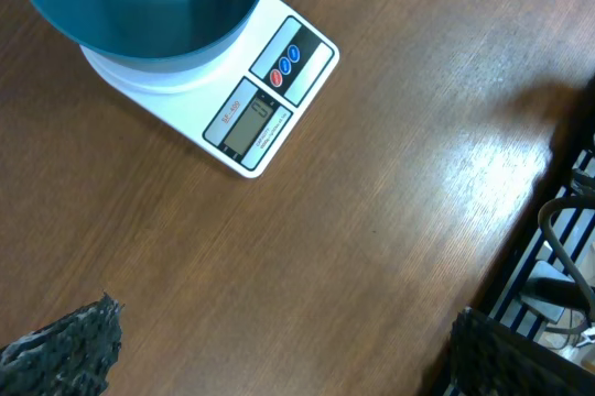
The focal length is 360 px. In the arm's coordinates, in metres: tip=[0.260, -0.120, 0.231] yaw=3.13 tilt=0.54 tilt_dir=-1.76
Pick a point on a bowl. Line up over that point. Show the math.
Bowl: at (148, 26)
Where the gripper would land: (262, 252)
Gap right in the image ≈ -0.098 m
Gap up in the image ≈ 0.189 m
Image right, in the arm's axes = (cos(yaw), sin(yaw)) = (cos(3.13), sin(3.13)) = (-1.000, 0.012)
Image up, in the arm's axes = (-sin(yaw), cos(yaw)) = (-0.012, -1.000)
Move = gap right × image right + gap up × image up = -0.098 × (-1.000, 0.012) + 0.189 × (-0.012, -1.000) = (0.096, -0.190) m
Target = tip + move = (0.260, -0.120) + (0.096, -0.190) = (0.356, -0.310) m
Length of the move = √(0.096² + (-0.190)²) = 0.213 m
Lined up before moving (within 0.02 m)? 0.213 ≥ 0.02, so no
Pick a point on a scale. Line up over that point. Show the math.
Scale: at (252, 110)
Where the gripper would land: (262, 252)
Gap right in the image ≈ -0.011 m
Gap up in the image ≈ 0.129 m
Image right, in the arm's axes = (cos(yaw), sin(yaw)) = (cos(3.13), sin(3.13)) = (-1.000, 0.012)
Image up, in the arm's axes = (-sin(yaw), cos(yaw)) = (-0.012, -1.000)
Move = gap right × image right + gap up × image up = -0.011 × (-1.000, 0.012) + 0.129 × (-0.012, -1.000) = (0.009, -0.129) m
Target = tip + move = (0.260, -0.120) + (0.009, -0.129) = (0.269, -0.249) m
Length of the move = √(0.009² + (-0.129)²) = 0.129 m
Lined up before moving (within 0.02 m)? 0.129 ≥ 0.02, so no
